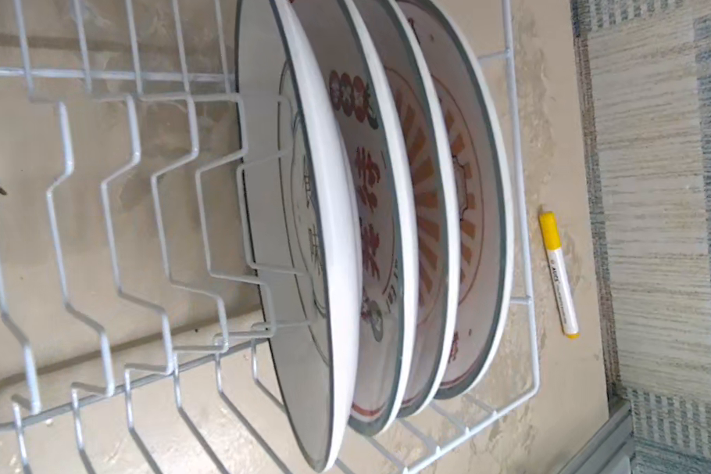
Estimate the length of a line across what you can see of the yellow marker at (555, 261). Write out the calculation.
Real size ≈ 14.0 cm
Opposite edges: (545, 211), (572, 338)
Apparent size = √((572 − 545)² + (338 − 211)²) = 130 px
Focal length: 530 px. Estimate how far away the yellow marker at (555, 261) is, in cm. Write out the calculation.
Depth = focal length × real size ÷ apparent size = 530 × 14.0 ÷ 130 = 57.1 cm
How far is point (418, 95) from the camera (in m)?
0.180
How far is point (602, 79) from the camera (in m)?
0.642
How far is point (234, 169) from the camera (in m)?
0.330
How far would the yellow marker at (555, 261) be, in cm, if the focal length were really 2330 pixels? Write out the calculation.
Depth = focal length × real size ÷ apparent size = 2330 × 14.0 ÷ 130 = 250.9 cm
